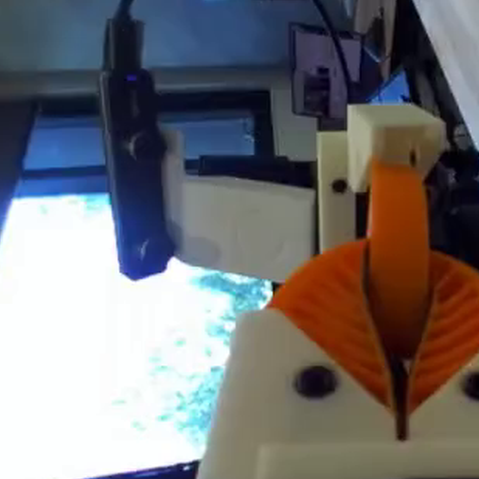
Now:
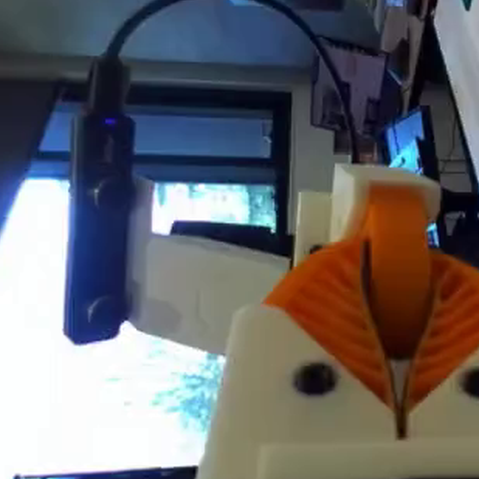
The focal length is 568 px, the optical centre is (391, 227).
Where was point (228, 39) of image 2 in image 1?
[202, 41]
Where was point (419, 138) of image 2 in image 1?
[405, 97]
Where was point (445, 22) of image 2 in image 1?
out of view
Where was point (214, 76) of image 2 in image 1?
[192, 79]
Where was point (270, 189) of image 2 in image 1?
hidden
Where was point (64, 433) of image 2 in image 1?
[82, 443]
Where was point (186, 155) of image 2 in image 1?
hidden
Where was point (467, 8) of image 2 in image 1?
out of view
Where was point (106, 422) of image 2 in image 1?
[122, 429]
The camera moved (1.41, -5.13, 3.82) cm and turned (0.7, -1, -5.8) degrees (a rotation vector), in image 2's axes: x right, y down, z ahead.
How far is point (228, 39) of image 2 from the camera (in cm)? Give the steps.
Match in image 1: (202, 41)
Lens distortion: small
Corrected for the turn = (202, 41) rotated by (-0.7, 1, 5.8) degrees = (233, 32)
Shift in y = 32 - 39 = -7 px, too small to triangulate
Depth by eye ≈ 315.8 cm
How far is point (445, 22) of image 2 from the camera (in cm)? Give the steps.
Match in image 1: out of view, so can't triangulate
Depth by eye ≈ 75.6 cm
